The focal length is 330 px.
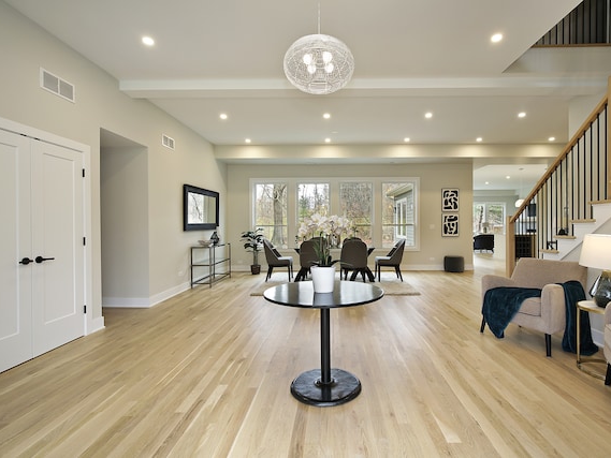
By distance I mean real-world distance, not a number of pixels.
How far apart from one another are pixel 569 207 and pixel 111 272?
24.2ft

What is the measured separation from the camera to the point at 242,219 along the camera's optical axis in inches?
348

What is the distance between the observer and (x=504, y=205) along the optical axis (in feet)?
49.3

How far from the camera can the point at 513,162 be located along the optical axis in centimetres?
800

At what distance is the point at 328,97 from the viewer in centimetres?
481

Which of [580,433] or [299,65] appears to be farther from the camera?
[299,65]

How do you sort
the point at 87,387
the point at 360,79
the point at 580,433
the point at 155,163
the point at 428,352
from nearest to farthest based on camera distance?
1. the point at 580,433
2. the point at 87,387
3. the point at 428,352
4. the point at 360,79
5. the point at 155,163

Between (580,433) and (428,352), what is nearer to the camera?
(580,433)

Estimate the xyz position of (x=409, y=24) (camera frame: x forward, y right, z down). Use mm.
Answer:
(3095, 1005, -1972)

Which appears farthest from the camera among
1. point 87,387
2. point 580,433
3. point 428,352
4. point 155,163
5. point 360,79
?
point 155,163

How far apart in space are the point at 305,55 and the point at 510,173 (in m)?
10.7

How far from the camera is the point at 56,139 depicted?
3.47 meters

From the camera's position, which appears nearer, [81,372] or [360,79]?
[81,372]

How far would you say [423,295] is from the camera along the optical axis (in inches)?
223

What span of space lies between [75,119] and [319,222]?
10.4 ft

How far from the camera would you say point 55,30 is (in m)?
3.35

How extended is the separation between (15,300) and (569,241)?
18.3 feet

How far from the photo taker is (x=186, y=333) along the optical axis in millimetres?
3853

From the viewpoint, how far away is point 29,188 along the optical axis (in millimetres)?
3175

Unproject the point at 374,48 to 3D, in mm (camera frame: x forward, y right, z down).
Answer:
(3530, 754, -1967)

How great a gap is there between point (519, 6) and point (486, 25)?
31cm

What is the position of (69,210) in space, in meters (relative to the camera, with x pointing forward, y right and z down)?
(3.66, -2.54, -0.20)

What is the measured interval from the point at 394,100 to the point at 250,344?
403cm
